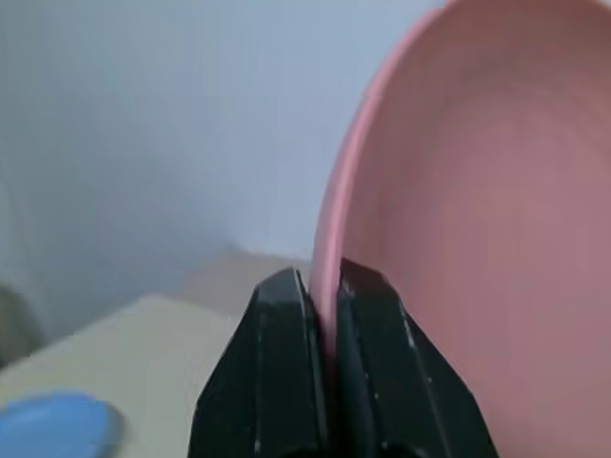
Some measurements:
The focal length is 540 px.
The camera is separated from the spot at pixel [358, 157] by 9.0 centimetres.
The camera is separated from the spot at pixel [117, 420] by 55.5 centimetres.
The camera is separated from the spot at pixel [443, 108] by 13.4 centimetres.
The camera is separated from the spot at pixel [438, 240] by 13.1 centimetres.
The camera is separated from the spot at pixel [548, 173] by 16.2 centimetres.
